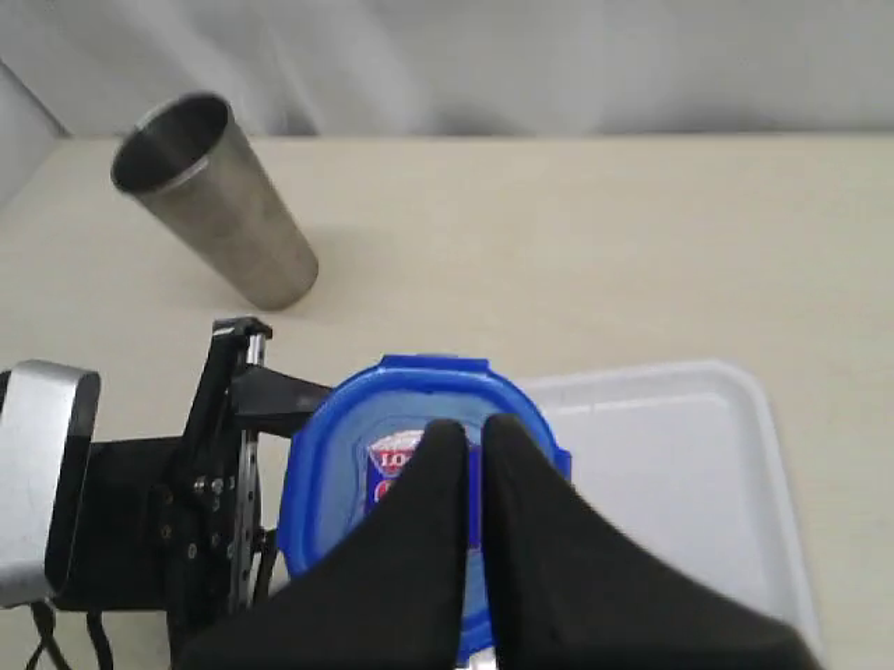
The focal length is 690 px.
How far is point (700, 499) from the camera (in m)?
0.372
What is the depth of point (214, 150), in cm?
43.5
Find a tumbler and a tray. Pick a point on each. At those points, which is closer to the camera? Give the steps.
Tumbler: at (217, 203), depth ≈ 45.6 cm
Tray: at (671, 476), depth ≈ 38.3 cm
Depths: 38.3 < 45.6
Closer to the camera: tray
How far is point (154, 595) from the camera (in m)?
0.245
